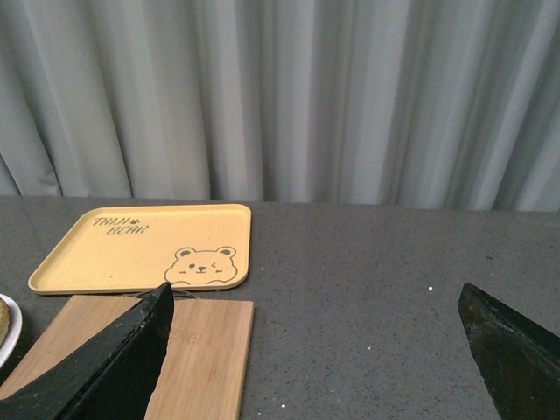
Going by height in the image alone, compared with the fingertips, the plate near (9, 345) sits lower.
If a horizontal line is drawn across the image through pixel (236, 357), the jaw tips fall above it.
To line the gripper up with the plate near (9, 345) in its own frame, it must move 9.7 in down.
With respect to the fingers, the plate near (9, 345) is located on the left.
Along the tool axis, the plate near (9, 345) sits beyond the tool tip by 7.1 in.
